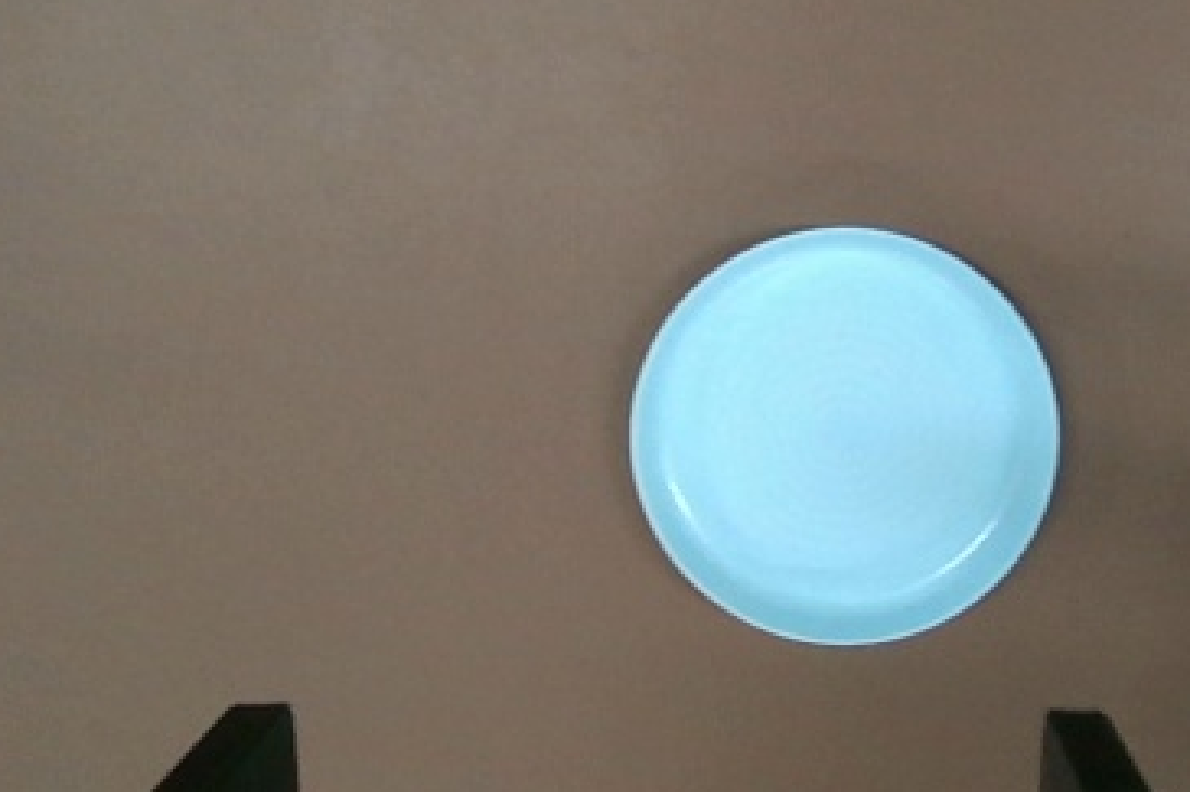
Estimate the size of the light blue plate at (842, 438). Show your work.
Physical size ≈ 18.6 cm
Edges: (634, 436), (1057, 436)
Apparent size = 1057 − 634 = 423 px
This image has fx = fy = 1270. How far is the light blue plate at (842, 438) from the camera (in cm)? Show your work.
Distance = focal length × physical size / apparent size = 1270 × 18.6 / 423 = 55.8 cm
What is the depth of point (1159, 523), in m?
0.571
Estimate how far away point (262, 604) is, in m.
0.594
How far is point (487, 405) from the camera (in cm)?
57.9
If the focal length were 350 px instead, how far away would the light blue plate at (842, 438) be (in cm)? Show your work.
Distance = focal length × physical size / apparent size = 350 × 18.6 / 423 = 15.4 cm
